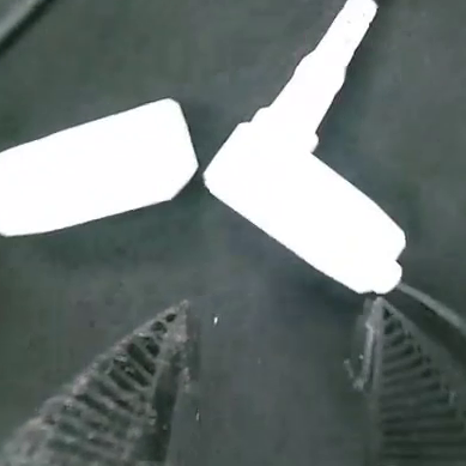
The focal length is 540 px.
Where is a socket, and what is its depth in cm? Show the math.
Position in the image: (80, 181)
Endpoints: (66, 130), (94, 219)
Size in pixels = sqrt((94 - 66)^2 + (219 - 130)^2) = 93 px
Real size: about 2.1 cm
Depth = focal length * real size / size in pixels = 540 * 2.1 / 93 = 12.2 cm
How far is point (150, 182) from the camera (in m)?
0.124
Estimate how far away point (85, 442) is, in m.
0.089
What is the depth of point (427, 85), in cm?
14.6
